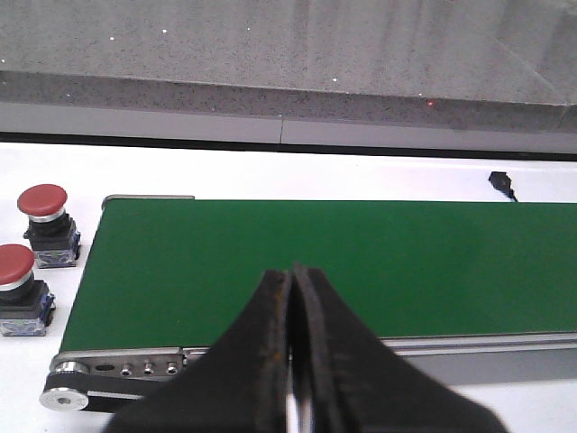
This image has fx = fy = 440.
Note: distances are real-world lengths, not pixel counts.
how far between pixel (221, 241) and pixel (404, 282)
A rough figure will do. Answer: 15 centimeters
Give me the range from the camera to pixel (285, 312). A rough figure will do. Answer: 10 centimeters
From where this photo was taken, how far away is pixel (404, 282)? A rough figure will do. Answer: 35 centimeters
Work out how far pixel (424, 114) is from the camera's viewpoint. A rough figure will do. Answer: 58 centimeters
